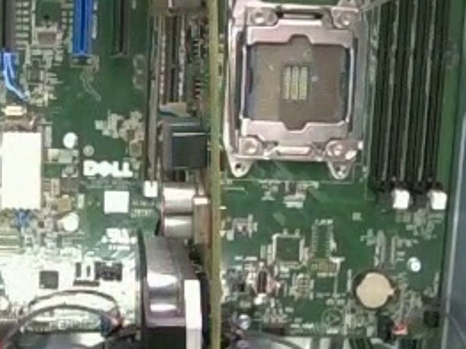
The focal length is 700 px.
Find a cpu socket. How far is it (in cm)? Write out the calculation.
Position in the image: (295, 71)
Endpoints: (293, 160), (297, 6)
Span in the image = √((297 - 293)² + (160 - 6)²) = 154 px
Physical span ≈ 8.3 cm
Depth = focal length · physical span / span in the image = 700 · 8.3 / 154 = 37.7 cm
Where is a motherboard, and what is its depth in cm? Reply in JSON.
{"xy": [27, 48], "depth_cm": 37.2}
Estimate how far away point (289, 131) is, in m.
0.378
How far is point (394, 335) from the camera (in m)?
0.381
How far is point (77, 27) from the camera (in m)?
0.367
